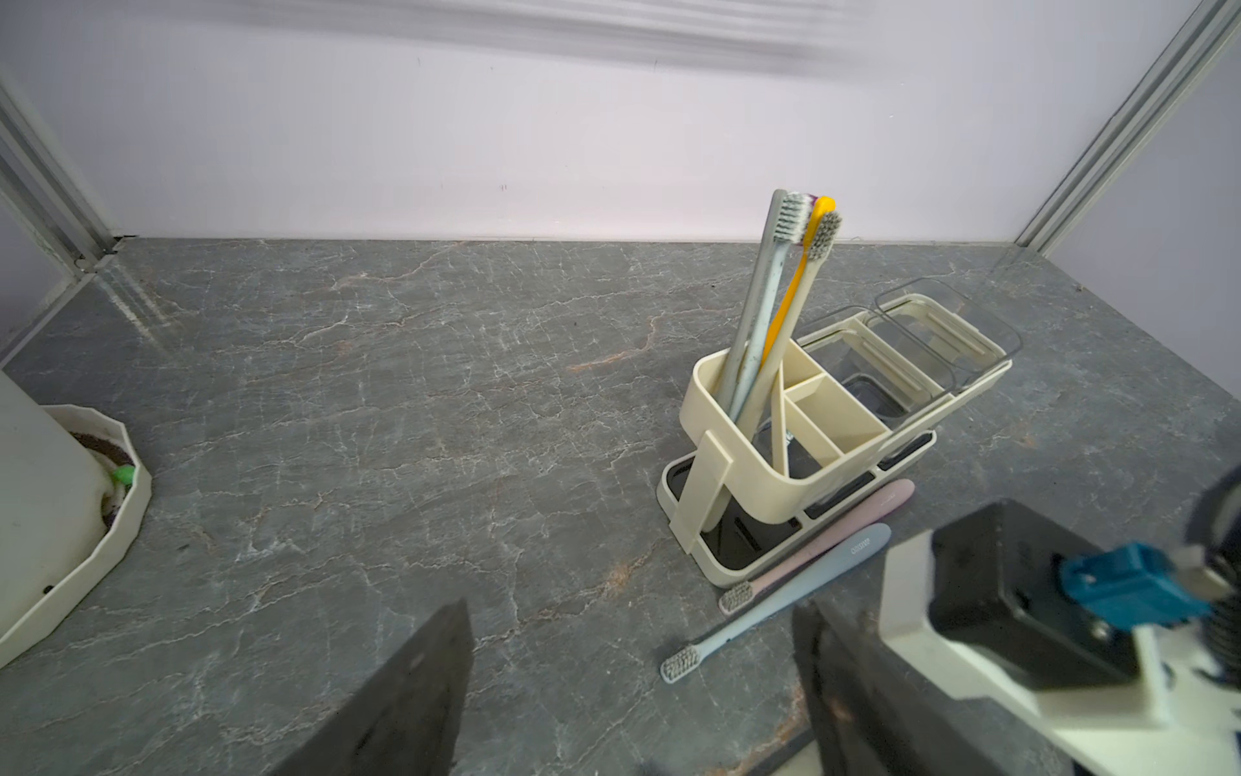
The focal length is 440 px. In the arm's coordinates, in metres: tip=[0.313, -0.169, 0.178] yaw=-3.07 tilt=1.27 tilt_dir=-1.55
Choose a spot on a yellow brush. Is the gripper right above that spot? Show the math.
Yellow brush: at (825, 203)
Going straight down, the gripper lands at: (580, 754)
Error right in the picture ≈ 0.096 m
Error up in the picture ≈ 0.176 m
Picture right, in the arm's axes = (cos(yaw), sin(yaw)) = (cos(-3.07), sin(-3.07)) = (-0.997, -0.072)
Picture up, in the arm's axes = (-sin(yaw), cos(yaw)) = (0.072, -0.997)
Move = error right × picture right + error up × picture up = 0.096 × (-0.997, -0.072) + 0.176 × (0.072, -0.997) = (-0.083, -0.182) m
Goal = tip + move = (0.313, -0.169) + (-0.083, -0.182) = (0.230, -0.351) m
Length of the move = √((-0.083)² + (-0.182)²) = 0.200 m
Lined up (within 0.02 m)? 0.200 ≥ 0.02, so no
